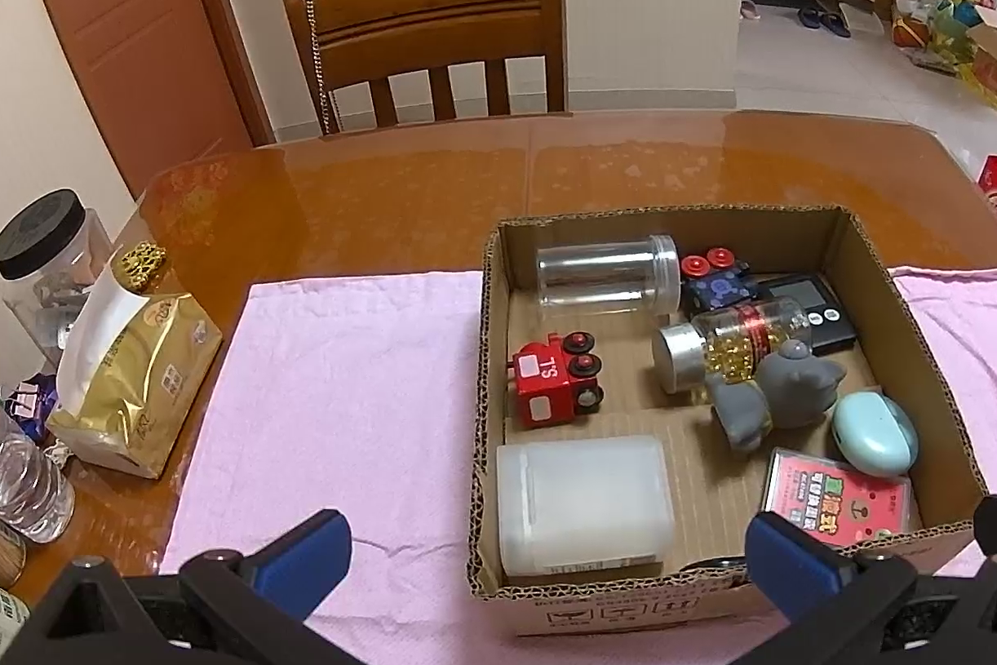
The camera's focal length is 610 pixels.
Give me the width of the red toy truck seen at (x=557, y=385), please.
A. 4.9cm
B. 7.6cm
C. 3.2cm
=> A.
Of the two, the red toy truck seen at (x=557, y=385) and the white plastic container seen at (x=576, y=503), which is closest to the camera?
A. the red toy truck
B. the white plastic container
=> B.
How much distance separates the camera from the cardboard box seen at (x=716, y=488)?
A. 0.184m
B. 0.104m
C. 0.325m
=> C.
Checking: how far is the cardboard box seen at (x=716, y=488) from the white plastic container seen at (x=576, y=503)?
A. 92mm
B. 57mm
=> A.
